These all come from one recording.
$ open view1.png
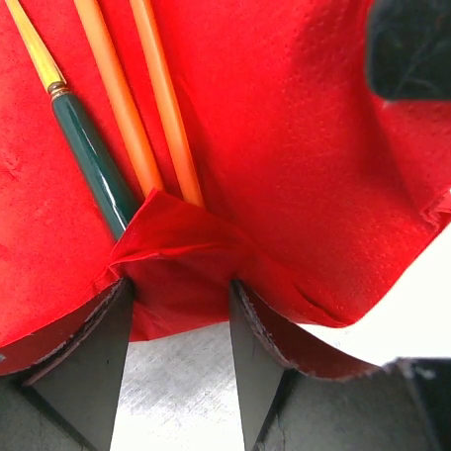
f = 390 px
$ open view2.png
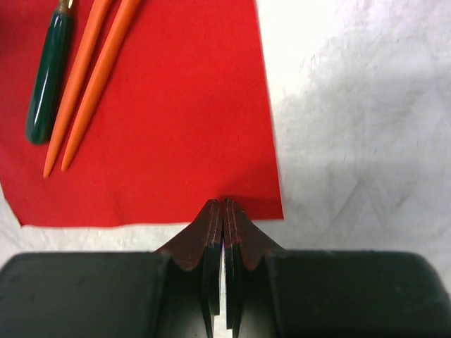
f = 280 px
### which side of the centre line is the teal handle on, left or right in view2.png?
left

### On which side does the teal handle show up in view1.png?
left

